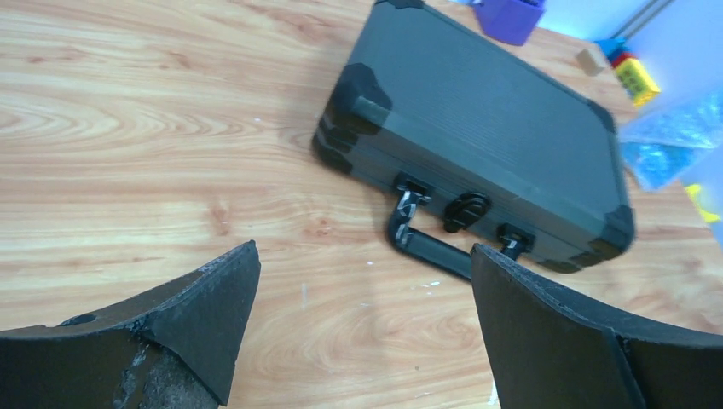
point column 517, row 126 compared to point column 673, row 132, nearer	Point column 517, row 126.
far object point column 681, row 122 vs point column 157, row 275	Point column 681, row 122.
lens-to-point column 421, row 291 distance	35.4 cm.
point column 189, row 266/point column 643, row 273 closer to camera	Point column 189, row 266.
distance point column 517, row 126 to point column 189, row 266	32.6 cm.
